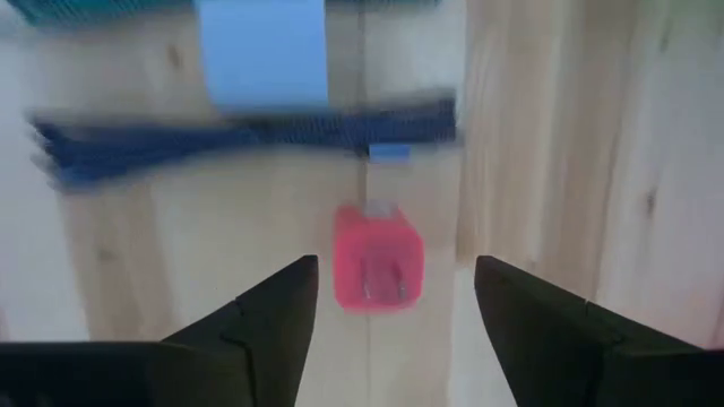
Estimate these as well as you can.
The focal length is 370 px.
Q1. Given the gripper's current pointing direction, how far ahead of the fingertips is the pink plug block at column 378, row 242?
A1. About 0.026 m

